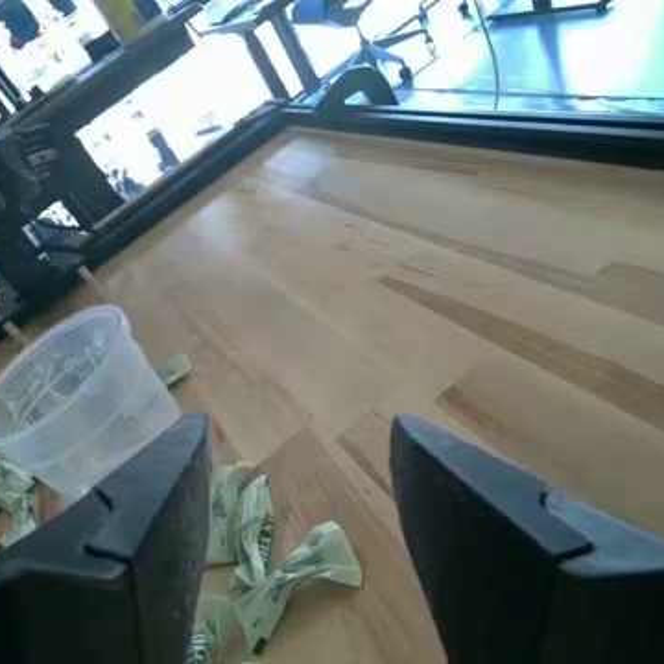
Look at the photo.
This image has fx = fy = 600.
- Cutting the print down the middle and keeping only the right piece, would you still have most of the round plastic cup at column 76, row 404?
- No
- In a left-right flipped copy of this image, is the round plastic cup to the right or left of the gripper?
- Right
